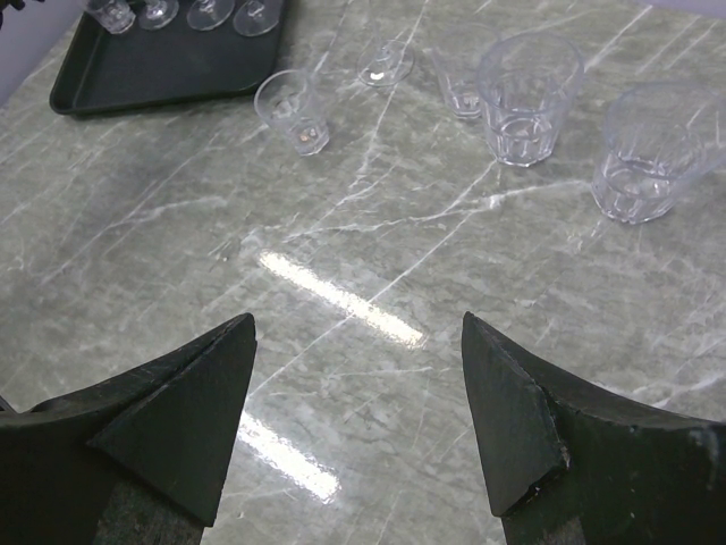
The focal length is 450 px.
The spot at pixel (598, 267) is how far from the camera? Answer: Its depth is about 38.1 cm.
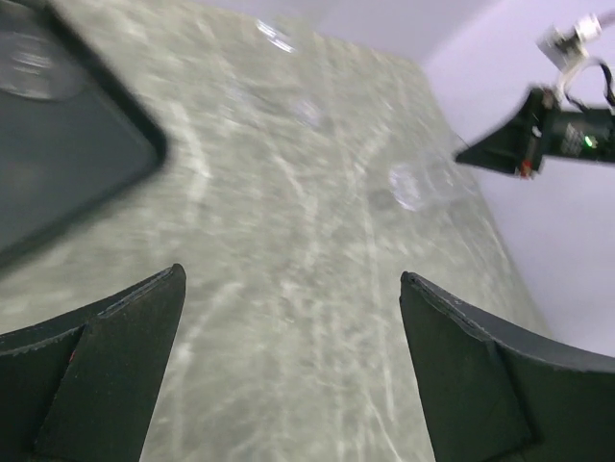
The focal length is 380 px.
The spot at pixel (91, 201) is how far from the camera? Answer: Its depth is about 33.7 cm.
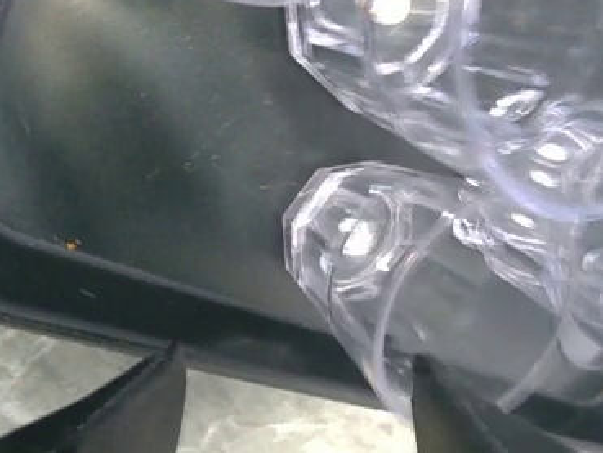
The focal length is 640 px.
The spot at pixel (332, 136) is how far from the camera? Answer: Its depth is about 20.4 cm.
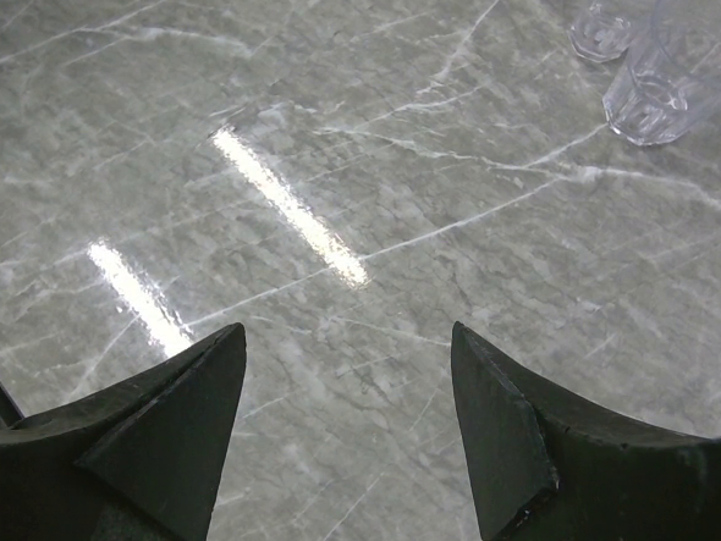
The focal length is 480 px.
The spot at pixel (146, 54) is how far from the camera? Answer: Its depth is about 41.2 cm.
